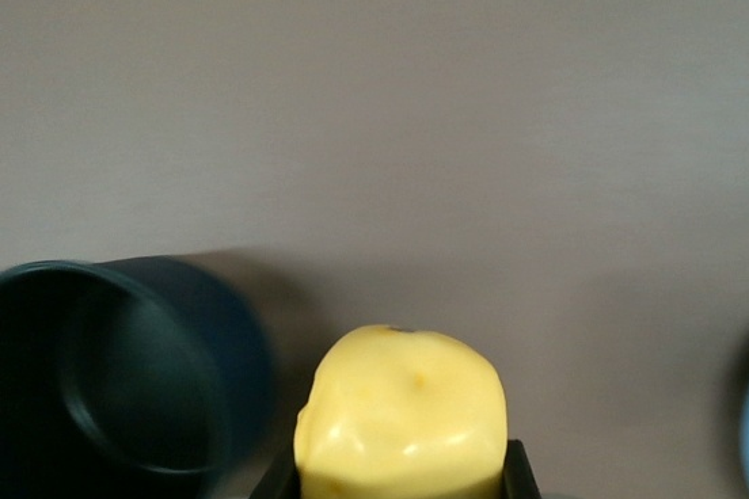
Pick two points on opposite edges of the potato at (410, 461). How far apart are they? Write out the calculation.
Actual size ≈ 5.6 cm
Edges: (295, 461), (504, 461)
Apparent size = 504 − 295 = 209 px
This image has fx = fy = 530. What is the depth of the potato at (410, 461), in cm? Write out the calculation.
Depth = focal length × actual size ÷ apparent size = 530 × 5.6 ÷ 209 = 14.2 cm
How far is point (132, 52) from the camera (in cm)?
33.3
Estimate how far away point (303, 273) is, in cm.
33.8
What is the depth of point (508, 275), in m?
0.324
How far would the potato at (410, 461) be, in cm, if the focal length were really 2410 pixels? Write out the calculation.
Depth = focal length × actual size ÷ apparent size = 2410 × 5.6 ÷ 209 = 64.6 cm
